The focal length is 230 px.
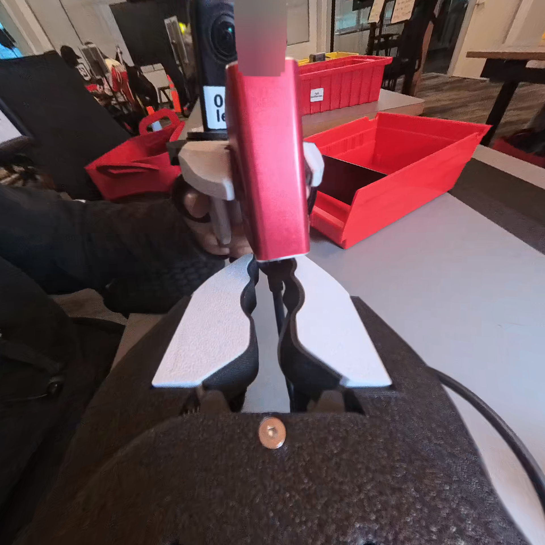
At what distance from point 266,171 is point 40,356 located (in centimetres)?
29.3

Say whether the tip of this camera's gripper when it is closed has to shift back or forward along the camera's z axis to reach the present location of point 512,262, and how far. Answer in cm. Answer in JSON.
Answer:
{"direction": "forward", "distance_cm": 15.1}

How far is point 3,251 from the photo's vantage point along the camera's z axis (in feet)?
0.845

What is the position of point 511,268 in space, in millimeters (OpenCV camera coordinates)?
(302, -5, 289)

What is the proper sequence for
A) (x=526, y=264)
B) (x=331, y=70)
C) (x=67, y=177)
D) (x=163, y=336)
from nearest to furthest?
(x=163, y=336), (x=526, y=264), (x=331, y=70), (x=67, y=177)

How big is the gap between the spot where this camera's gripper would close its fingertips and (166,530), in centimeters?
11.9

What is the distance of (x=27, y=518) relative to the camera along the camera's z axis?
169mm

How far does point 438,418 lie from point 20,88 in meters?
1.167

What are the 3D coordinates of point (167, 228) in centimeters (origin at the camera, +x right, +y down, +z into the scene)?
(-13.0, -5.4, 28.2)

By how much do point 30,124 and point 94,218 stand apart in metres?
0.708

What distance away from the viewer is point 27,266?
0.277 metres

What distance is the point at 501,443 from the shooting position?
0.177 meters

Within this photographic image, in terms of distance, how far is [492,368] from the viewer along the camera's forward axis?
8.38 inches

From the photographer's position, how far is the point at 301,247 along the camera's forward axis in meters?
0.089

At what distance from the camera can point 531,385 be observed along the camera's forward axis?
200 mm

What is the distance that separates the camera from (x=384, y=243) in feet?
1.156

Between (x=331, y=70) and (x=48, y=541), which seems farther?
(x=331, y=70)

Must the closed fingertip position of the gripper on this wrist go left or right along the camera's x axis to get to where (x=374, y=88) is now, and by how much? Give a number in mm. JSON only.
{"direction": "right", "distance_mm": 320}

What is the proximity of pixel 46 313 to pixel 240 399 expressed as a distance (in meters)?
0.240

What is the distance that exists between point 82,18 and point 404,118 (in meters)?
7.099

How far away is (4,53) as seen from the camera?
4009 millimetres

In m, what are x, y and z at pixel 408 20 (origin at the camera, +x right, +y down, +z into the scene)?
(1.104, -2.053, 1.862)

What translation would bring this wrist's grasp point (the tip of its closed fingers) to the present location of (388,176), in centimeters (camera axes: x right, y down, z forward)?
(14.5, -11.1, 14.0)

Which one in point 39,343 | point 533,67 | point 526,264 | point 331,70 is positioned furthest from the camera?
point 533,67

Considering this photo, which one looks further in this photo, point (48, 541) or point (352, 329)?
point (352, 329)

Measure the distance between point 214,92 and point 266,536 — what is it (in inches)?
9.38
